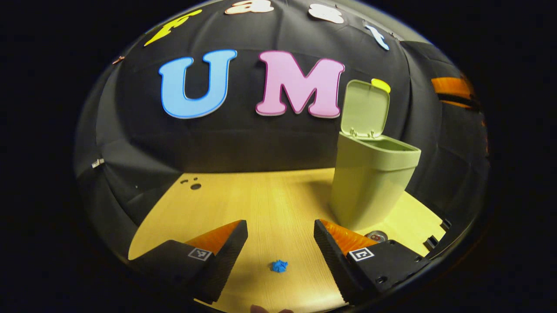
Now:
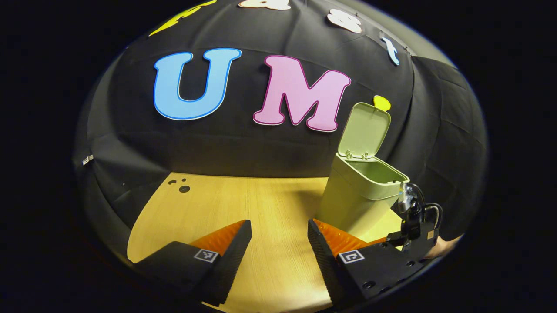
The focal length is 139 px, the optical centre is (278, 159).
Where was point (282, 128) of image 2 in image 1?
[285, 118]
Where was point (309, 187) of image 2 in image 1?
[320, 177]
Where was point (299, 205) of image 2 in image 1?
[310, 195]
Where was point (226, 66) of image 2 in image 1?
[225, 65]
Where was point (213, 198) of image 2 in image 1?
[223, 192]
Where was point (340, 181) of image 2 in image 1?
[348, 160]
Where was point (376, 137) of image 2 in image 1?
[378, 116]
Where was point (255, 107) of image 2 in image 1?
[257, 100]
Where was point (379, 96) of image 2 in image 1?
[377, 79]
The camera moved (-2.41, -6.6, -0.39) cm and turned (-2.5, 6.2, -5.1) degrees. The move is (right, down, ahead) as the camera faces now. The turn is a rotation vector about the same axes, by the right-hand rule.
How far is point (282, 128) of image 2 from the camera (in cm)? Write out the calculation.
Match in image 1: (285, 118)
Lens distortion: too large to triangulate
Depth by eye: about 48.5 cm
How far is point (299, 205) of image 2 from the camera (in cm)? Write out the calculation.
Match in image 1: (310, 195)
Lens distortion: too large to triangulate
Depth by eye: about 51.4 cm
